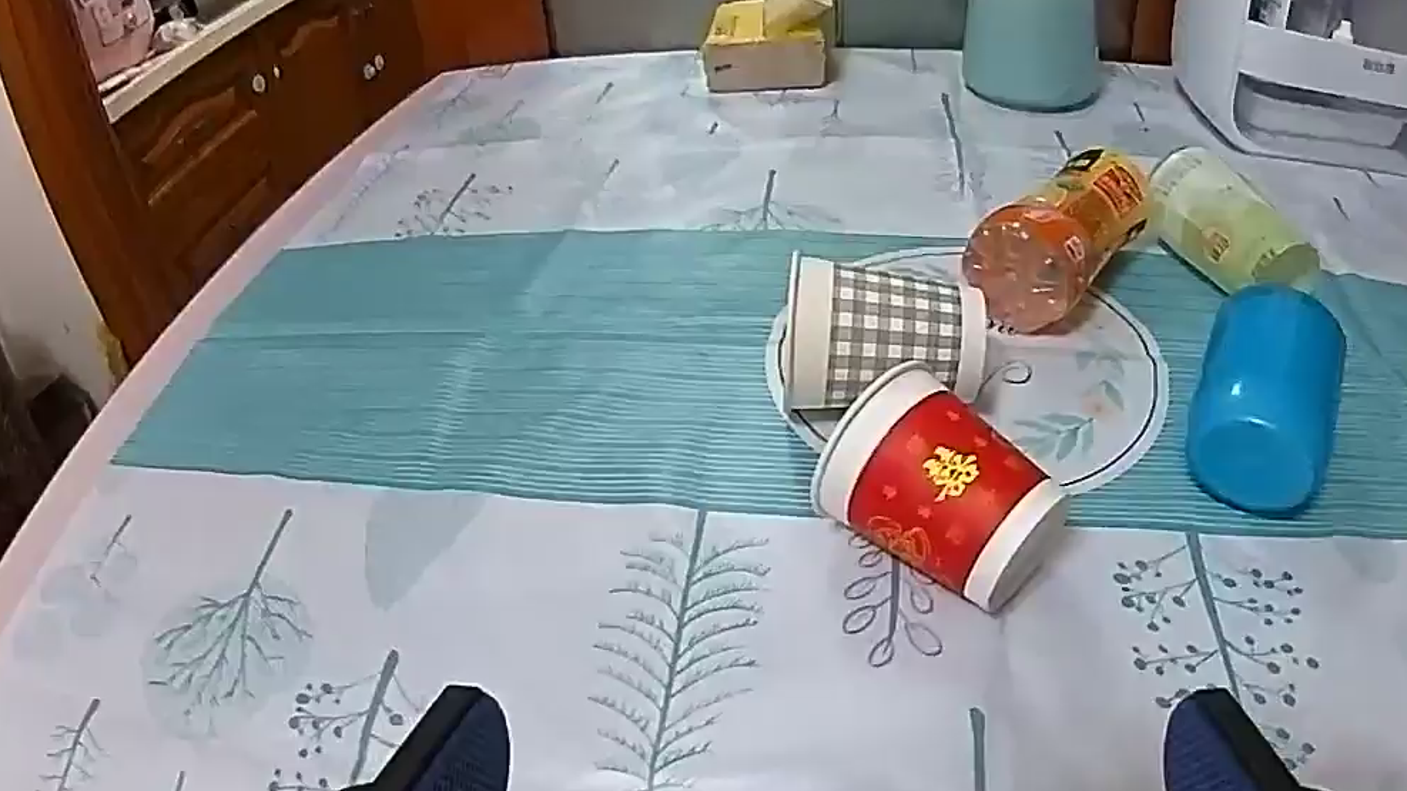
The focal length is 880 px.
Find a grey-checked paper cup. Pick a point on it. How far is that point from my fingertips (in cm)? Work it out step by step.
Where the fingertips would meet: pixel (823, 691), depth ≈ 13.1 cm
Grey-checked paper cup: pixel (885, 339), depth ≈ 36.4 cm
Forward = object depth - fingertip depth = 36.4 - 13.1 = 23.3 cm
Right of the fingertips ≈ 2.6 cm
Down from the fingertips ≈ -8.6 cm
Straight-line distance = √(forward² + right² + down²) = √(23.3² + 2.6² + (-8.6)²) = 25.0 cm
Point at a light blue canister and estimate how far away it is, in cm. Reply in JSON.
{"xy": [1032, 26], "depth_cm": 61.2}
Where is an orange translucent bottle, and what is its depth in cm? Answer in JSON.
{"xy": [1057, 240], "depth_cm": 41.1}
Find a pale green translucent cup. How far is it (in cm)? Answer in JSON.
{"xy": [1232, 223], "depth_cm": 44.0}
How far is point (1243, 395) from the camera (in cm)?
33.5
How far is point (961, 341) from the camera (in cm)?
36.9
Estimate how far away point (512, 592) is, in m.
0.34
